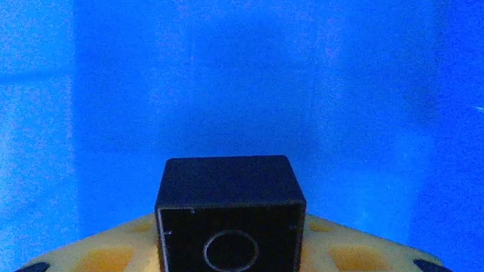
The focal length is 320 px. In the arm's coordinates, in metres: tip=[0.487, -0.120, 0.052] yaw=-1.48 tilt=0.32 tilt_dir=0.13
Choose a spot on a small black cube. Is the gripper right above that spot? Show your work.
Small black cube: pixel (230, 225)
Spot straight below the gripper: (229, 229)
Gap right in the picture ≈ 0.000 m
Gap up in the picture ≈ 0.012 m
Picture right, in the arm's axes = (cos(yaw), sin(yaw)) = (cos(-1.48), sin(-1.48)) = (0.091, -0.996)
Picture up, in the arm's axes = (-sin(yaw), cos(yaw)) = (0.996, 0.091)
Move = gap right × picture right + gap up × picture up = 0.000 × (0.091, -0.996) + 0.012 × (0.996, 0.091) = (0.012, 0.001) m
Target = tip + move = (0.487, -0.120) + (0.012, 0.001) = (0.499, -0.119) m
Distance to move = √(0.012² + 0.001²) = 0.012 m
Lined up (within 0.02 m)? 0.012 < 0.02, so yes
